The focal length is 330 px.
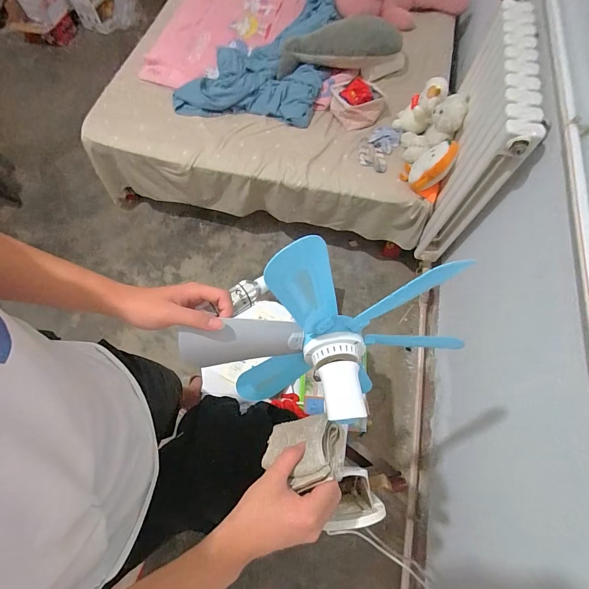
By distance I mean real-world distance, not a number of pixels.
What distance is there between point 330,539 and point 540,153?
139.5 centimetres

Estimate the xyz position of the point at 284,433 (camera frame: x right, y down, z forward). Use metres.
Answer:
(-0.014, 0.190, 0.447)

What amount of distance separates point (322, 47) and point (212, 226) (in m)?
0.929

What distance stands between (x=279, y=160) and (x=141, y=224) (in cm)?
86.5

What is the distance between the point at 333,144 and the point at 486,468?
1.256 metres

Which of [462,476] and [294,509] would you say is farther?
[462,476]

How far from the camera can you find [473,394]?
3.751 feet

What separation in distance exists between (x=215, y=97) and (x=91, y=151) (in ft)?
1.884

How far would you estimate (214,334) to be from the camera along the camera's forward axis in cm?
40.8

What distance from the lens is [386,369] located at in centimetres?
143.3

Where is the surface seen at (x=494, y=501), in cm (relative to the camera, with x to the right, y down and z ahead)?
(58.2, 60.1, 95.2)

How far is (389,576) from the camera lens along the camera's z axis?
3.608 ft

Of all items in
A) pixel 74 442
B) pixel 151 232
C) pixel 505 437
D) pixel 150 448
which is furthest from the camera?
pixel 151 232

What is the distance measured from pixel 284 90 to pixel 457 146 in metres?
0.740

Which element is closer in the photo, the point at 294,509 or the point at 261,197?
the point at 294,509

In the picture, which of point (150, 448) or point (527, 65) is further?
point (527, 65)

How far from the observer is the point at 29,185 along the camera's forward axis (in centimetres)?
165.4

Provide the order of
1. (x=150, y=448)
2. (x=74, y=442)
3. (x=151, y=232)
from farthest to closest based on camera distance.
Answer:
1. (x=151, y=232)
2. (x=150, y=448)
3. (x=74, y=442)

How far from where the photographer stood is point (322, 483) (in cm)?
36.9

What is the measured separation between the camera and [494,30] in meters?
0.972

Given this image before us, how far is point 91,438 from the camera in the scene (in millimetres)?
378

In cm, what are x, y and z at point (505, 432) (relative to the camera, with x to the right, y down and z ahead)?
(66.8, 43.8, 103.4)

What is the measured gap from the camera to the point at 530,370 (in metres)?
1.058
